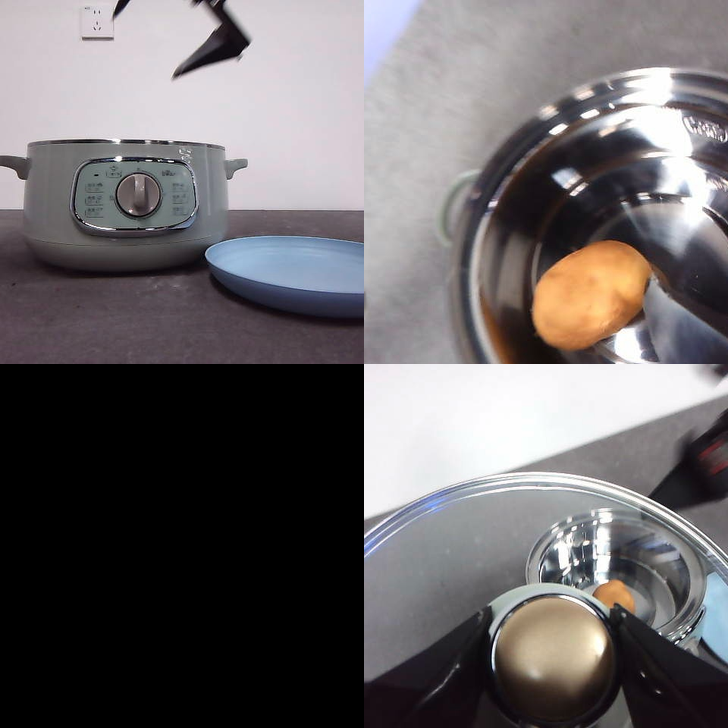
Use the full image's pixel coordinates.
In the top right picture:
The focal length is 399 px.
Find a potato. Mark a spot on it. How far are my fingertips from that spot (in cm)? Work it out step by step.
Where the fingertips would meet: pixel (505, 288), depth ≈ 13.4 cm
Potato: pixel (591, 294), depth ≈ 25.7 cm
Forward = object depth - fingertip depth = 25.7 - 13.4 = 12.3 cm
Right of the fingertips ≈ 5.5 cm
Down from the fingertips ≈ 2.7 cm
Total distance = √(forward² + right² + down²) = √(12.3² + 5.5² + 2.7²) = 13.7 cm
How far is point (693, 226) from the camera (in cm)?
30.9
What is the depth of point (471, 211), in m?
0.287
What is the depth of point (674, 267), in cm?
31.0
